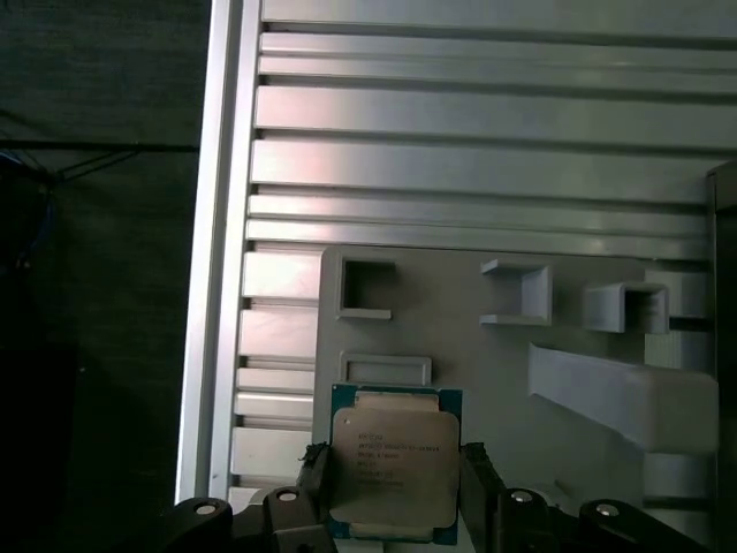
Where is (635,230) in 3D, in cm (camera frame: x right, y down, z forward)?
(18.5, -3.5, 31.2)

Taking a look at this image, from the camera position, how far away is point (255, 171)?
1.053ft

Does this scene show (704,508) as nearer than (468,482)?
No

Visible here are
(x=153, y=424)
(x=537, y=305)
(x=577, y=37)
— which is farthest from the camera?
(x=153, y=424)

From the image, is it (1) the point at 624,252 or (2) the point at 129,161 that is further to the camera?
(2) the point at 129,161

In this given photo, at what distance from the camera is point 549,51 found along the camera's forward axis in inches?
12.68

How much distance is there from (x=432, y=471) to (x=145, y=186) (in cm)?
122.6

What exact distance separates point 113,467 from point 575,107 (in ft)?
4.13

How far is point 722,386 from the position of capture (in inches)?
11.29

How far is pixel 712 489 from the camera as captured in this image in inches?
11.47

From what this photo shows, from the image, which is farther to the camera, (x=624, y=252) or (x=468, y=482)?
(x=624, y=252)

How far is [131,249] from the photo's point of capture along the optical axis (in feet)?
3.82

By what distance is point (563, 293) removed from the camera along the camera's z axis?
30.5cm

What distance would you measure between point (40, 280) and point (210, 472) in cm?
113.0

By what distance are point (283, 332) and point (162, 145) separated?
3.244 ft

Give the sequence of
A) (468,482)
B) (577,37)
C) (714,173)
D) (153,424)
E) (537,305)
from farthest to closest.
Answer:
(153,424) → (577,37) → (714,173) → (537,305) → (468,482)

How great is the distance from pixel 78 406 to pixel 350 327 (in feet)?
3.69

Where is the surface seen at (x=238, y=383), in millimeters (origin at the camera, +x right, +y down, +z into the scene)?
(-86, 69, 310)

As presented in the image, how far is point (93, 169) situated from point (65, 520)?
862 mm

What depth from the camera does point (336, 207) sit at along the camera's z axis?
0.32 meters

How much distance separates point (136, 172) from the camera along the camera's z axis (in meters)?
1.18

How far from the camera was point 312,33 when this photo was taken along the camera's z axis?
327 mm

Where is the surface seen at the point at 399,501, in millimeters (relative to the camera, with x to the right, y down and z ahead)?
(11, 73, 150)
